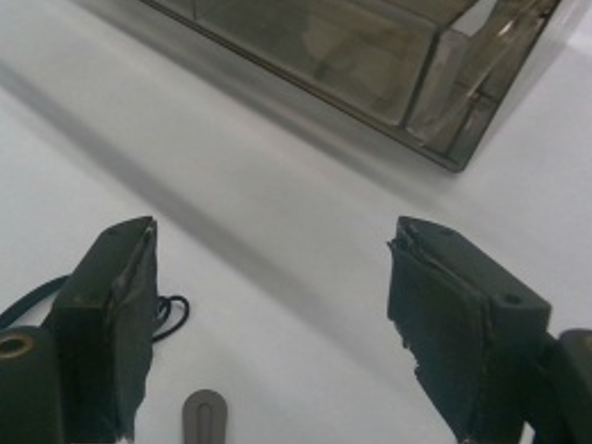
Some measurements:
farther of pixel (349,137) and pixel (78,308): pixel (349,137)
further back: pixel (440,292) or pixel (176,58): pixel (176,58)
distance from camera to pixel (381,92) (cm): 22
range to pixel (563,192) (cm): 22
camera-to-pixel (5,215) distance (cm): 18
